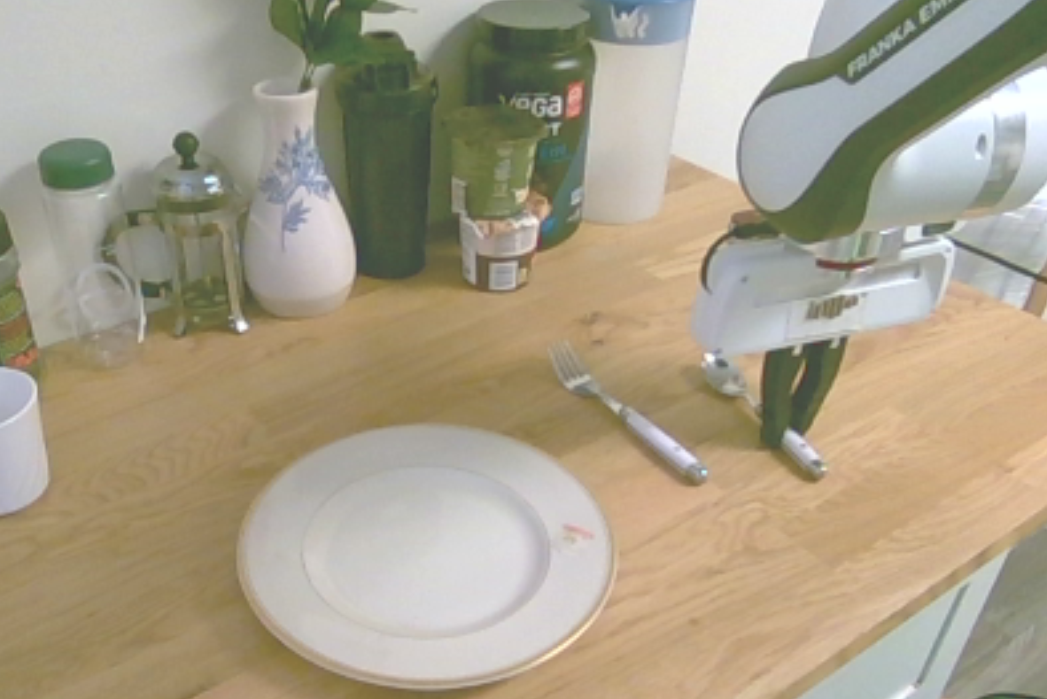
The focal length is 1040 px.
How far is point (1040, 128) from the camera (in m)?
0.569
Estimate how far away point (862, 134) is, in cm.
52.6
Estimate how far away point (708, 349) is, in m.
0.739
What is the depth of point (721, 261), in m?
0.717
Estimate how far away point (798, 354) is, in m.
0.775
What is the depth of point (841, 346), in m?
0.784
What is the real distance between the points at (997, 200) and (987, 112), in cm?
5.5
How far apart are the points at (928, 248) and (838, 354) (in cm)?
9.8
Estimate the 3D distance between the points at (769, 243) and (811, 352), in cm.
11.6
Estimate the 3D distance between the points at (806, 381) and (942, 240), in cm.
13.7
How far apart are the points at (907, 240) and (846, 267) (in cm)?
4.3
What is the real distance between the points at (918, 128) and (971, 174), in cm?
8.8
